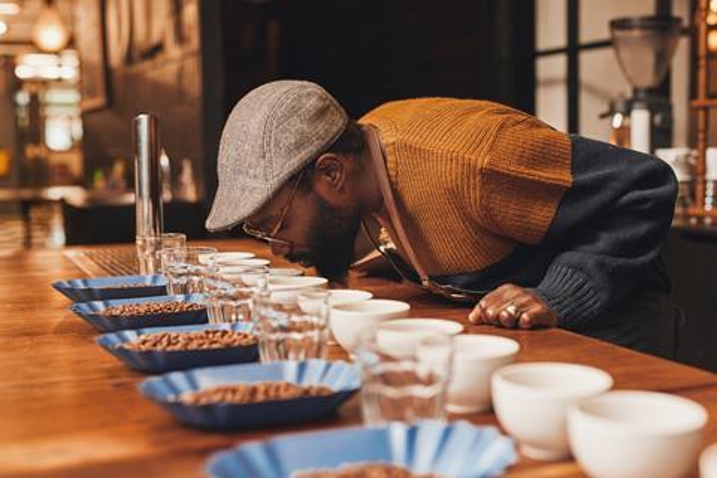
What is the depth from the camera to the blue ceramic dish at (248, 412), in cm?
111.7
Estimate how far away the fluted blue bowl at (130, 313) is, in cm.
164.8
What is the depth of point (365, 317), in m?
1.41
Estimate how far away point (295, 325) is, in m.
1.27
